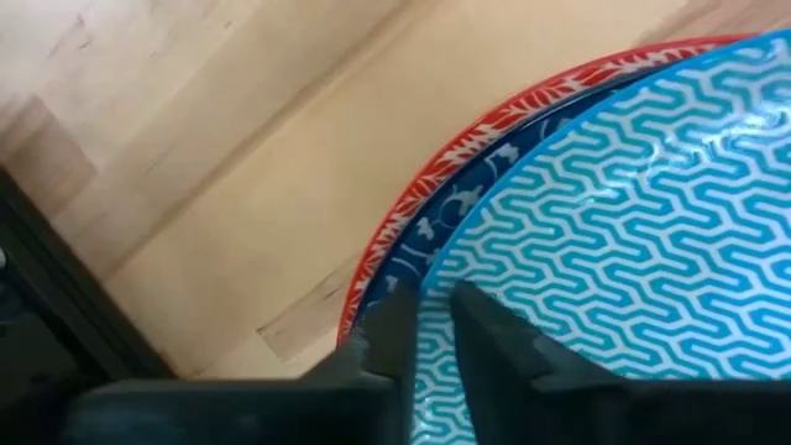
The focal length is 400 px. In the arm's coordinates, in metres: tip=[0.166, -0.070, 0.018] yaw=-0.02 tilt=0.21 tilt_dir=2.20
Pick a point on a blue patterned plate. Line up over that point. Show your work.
Blue patterned plate: at (624, 239)
Spot straight below the gripper: (436, 296)
Offset right in the picture ≈ 0.046 m
Offset up in the picture ≈ 0.018 m
Picture right, in the arm's axes = (cos(yaw), sin(yaw)) = (cos(-0.02), sin(-0.02)) = (1.000, -0.020)
Picture up, in the arm's axes = (-sin(yaw), cos(yaw)) = (0.020, 1.000)
Move = offset right × picture right + offset up × picture up = 0.046 × (1.000, -0.020) + 0.018 × (0.020, 1.000) = (0.046, 0.017) m
Target = tip + move = (0.166, -0.070) + (0.046, 0.017) = (0.212, -0.053) m
Distance to move = √(0.046² + 0.017²) = 0.049 m
Lined up to begin with (within 0.02 m)? 0.049 ≥ 0.02, so no
